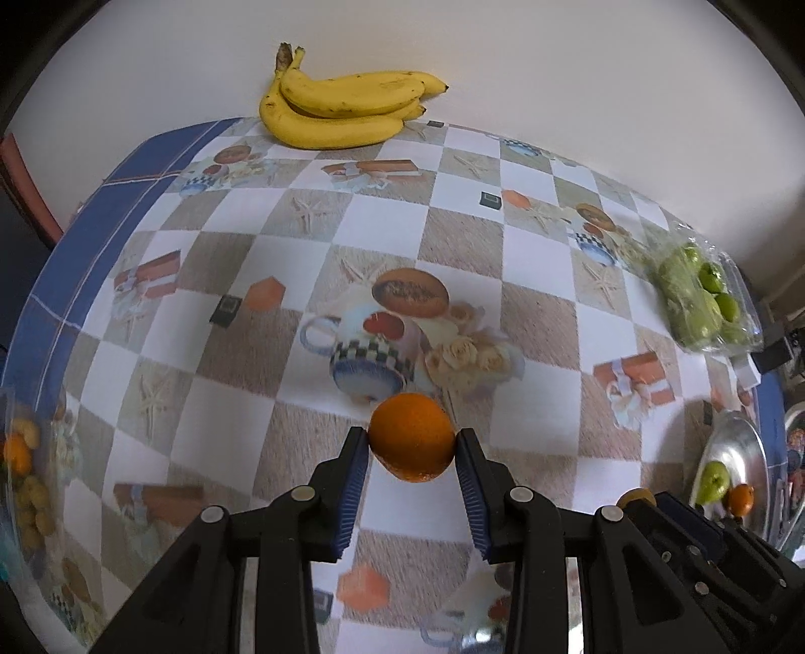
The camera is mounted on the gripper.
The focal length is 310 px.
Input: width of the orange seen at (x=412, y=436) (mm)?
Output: approx. 32 millimeters
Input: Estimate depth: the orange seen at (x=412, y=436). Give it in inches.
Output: approx. 4.3 inches
